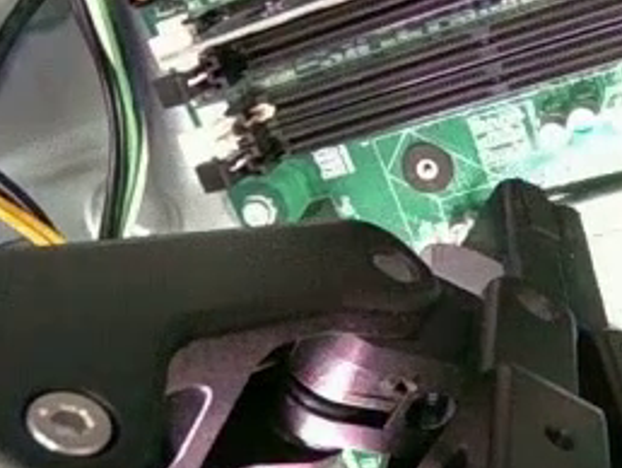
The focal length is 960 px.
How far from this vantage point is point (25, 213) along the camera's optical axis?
8.44 inches

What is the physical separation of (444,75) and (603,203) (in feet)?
0.148

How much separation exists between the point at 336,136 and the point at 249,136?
2.0 cm

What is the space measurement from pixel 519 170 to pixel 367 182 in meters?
0.036

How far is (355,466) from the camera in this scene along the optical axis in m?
0.267

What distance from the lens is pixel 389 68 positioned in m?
0.208

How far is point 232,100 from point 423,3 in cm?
5.0

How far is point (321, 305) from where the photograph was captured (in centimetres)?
10.2

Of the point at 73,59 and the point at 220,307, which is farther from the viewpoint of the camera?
the point at 73,59

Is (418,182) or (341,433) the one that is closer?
(341,433)

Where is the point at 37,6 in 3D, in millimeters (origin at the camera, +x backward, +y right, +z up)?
(-241, -63, 53)

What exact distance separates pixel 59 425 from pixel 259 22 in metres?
0.123

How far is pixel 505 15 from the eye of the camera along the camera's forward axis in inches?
7.75

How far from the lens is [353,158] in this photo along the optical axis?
0.225 meters

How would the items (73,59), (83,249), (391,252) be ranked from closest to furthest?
(83,249) → (391,252) → (73,59)

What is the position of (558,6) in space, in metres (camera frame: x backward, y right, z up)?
(-0.192, 0.050, 0.046)

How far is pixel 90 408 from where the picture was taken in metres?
0.076

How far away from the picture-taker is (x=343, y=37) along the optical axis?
20.7 centimetres

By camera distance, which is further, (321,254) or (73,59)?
(73,59)

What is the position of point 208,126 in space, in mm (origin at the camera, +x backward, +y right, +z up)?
(-214, -21, 23)

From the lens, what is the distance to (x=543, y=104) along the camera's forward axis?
20.5 cm

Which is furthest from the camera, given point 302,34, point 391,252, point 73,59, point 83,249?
point 73,59

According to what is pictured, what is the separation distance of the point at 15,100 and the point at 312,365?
17.0cm
